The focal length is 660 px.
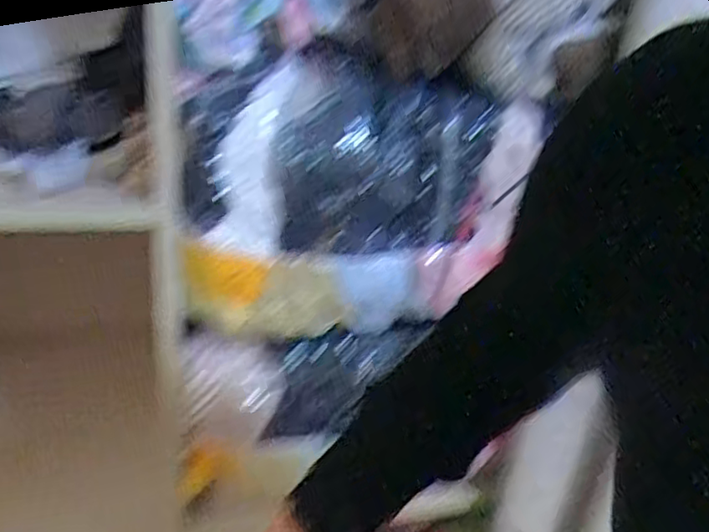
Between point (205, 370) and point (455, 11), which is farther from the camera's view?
point (205, 370)

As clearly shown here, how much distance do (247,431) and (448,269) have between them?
11.92 inches

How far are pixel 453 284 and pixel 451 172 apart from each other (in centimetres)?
13.7

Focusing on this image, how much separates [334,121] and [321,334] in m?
0.248

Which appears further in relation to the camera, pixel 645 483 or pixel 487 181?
pixel 487 181

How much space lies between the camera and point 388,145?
2.263 feet

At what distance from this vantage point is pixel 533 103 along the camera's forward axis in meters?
0.680

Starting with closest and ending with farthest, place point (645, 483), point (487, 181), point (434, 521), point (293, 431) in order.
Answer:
point (645, 483) < point (434, 521) < point (487, 181) < point (293, 431)

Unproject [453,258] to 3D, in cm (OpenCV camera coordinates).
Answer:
(11.2, -0.9, 74.4)

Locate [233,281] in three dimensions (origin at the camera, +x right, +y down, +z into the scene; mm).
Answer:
(-128, 16, 698)

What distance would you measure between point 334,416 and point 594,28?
525 millimetres

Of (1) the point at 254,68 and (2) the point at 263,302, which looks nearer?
(1) the point at 254,68

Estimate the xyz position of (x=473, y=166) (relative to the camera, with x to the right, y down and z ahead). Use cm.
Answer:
(12.7, -10.6, 70.0)

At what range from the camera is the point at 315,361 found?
78.3 cm

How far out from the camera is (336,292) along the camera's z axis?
2.431ft

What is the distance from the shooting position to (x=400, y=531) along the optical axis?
49.2cm

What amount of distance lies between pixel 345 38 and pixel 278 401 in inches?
16.37

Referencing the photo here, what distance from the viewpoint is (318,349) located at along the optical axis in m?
0.778

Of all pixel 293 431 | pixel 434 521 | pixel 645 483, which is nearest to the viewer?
pixel 645 483

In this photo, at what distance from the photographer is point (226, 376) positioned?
0.751 meters

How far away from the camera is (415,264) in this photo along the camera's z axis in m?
0.740

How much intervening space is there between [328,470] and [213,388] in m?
0.307

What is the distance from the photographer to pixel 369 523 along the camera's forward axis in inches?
19.10
